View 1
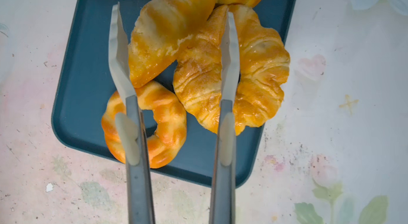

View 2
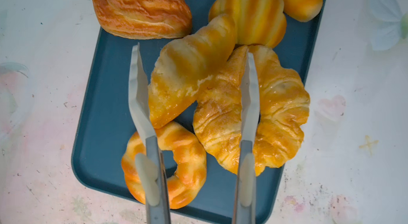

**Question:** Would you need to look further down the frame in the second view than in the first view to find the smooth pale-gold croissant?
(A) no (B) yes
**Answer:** (B)

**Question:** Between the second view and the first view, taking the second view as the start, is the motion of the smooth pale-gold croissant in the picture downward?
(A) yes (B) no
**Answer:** (B)

